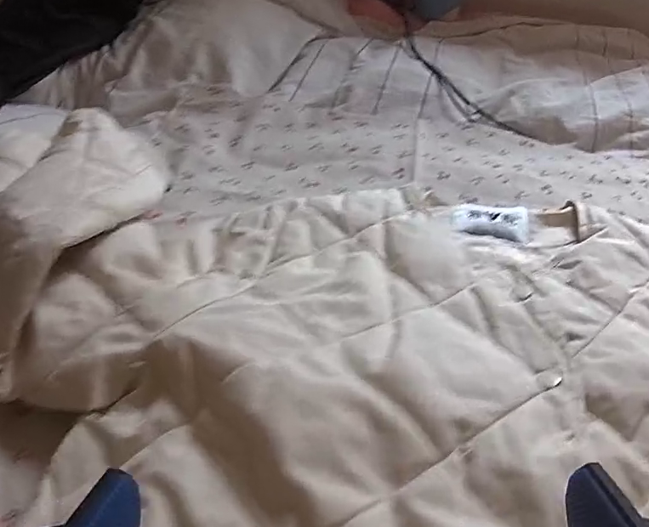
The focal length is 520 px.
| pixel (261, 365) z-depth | 259 mm. |
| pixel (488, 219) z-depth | 446 mm. |
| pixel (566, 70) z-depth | 712 mm. |
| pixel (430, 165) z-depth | 552 mm. |
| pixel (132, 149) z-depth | 426 mm. |
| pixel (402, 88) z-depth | 672 mm. |
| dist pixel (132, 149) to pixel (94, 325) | 199 mm. |
